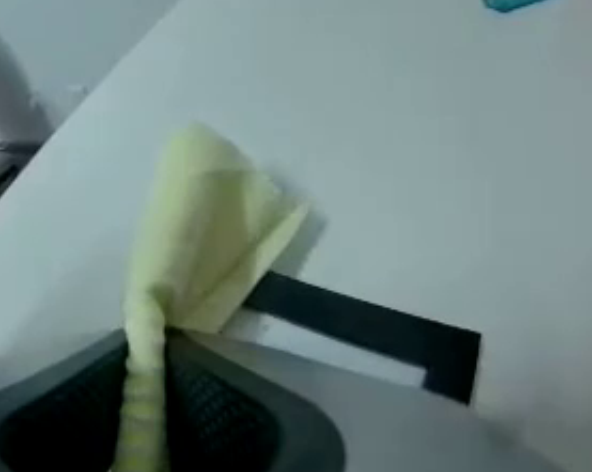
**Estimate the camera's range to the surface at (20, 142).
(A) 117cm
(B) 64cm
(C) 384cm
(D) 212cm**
A

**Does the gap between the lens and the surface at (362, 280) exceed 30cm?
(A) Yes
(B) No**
B

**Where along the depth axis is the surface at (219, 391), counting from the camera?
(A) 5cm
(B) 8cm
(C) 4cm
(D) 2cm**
B

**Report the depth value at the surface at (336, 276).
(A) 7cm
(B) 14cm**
B

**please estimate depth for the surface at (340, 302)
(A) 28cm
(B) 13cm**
B

